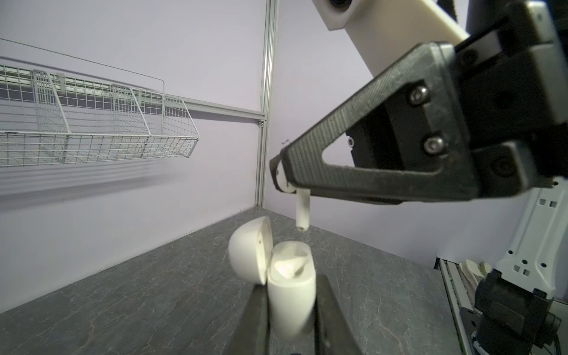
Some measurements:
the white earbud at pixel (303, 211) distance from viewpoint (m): 0.09
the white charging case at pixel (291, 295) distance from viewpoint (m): 0.07
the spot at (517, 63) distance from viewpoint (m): 0.07
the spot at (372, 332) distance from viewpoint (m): 0.38
